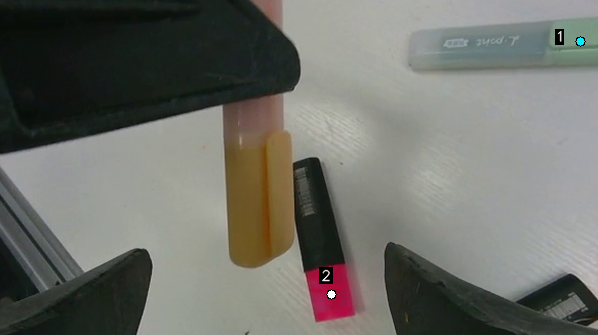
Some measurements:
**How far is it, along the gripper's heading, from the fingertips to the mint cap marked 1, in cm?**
11 cm

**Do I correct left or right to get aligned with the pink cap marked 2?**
right

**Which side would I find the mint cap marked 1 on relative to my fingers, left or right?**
right

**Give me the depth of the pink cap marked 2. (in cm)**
25 cm

